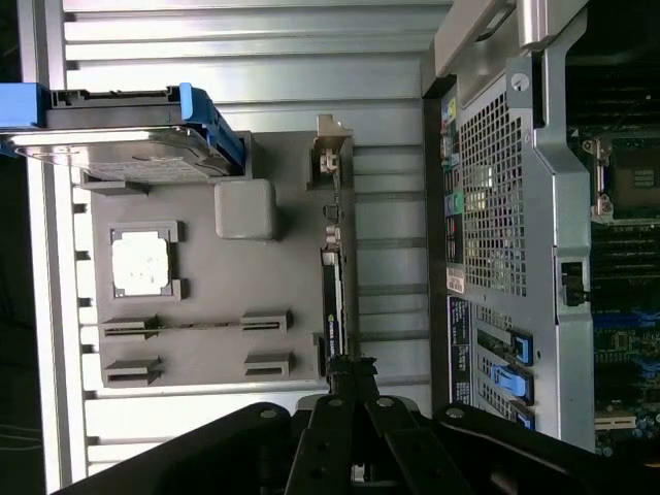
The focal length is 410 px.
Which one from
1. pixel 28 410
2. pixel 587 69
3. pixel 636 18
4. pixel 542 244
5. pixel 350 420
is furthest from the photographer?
pixel 28 410

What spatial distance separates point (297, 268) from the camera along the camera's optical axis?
340 mm

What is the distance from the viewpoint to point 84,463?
34.8 centimetres

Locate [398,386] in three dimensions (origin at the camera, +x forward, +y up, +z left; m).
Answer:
(0.348, -0.115, -0.060)

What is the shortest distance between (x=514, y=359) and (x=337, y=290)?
11.1 centimetres

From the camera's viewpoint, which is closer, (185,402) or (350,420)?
(350,420)

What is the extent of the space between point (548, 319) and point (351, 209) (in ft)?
0.617

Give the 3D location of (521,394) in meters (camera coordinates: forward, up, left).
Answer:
(0.209, -0.074, -0.100)

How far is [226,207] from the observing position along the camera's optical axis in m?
0.198

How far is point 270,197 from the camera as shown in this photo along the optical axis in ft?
0.656

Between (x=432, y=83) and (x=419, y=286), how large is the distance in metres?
0.162

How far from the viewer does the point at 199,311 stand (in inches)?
13.32

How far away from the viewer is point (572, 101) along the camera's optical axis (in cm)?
32.6

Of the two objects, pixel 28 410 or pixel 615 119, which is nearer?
pixel 615 119

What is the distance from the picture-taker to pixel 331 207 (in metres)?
0.270

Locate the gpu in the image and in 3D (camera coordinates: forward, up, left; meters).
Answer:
[332, 299], at (0.266, -0.031, -0.002)

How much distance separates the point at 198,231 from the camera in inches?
13.26

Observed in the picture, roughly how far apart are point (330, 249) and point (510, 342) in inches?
4.82
